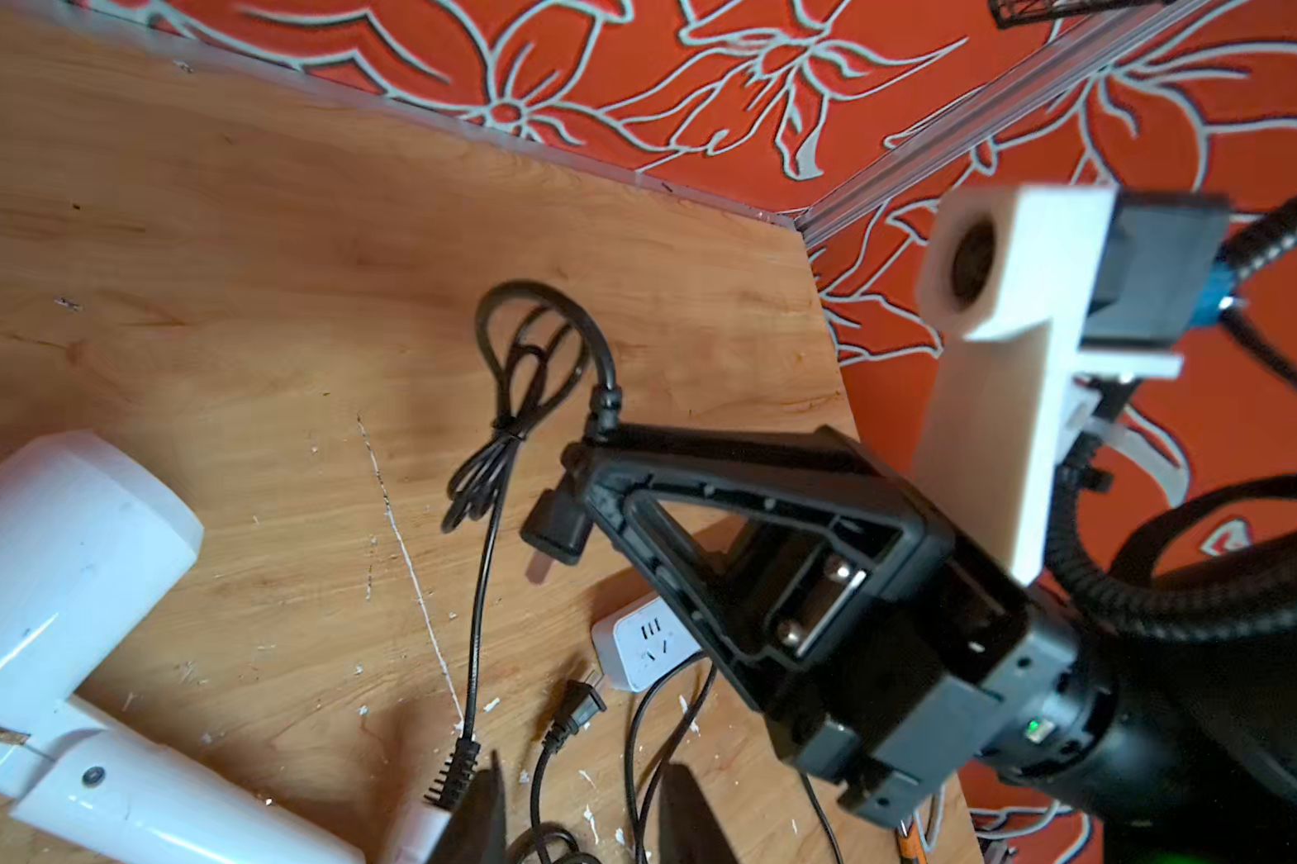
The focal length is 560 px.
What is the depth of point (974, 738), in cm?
14.1
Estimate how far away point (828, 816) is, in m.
0.464
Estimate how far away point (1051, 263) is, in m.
0.123
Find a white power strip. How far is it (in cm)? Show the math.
Pixel: (643, 642)
Edges: (616, 611), (662, 674)
Apparent size = √((662 - 616)² + (674 - 611)²) = 78 px
Physical size ≈ 5.1 cm
Distance = focal length × physical size / apparent size = 560 × 5.1 / 78 = 36.6 cm
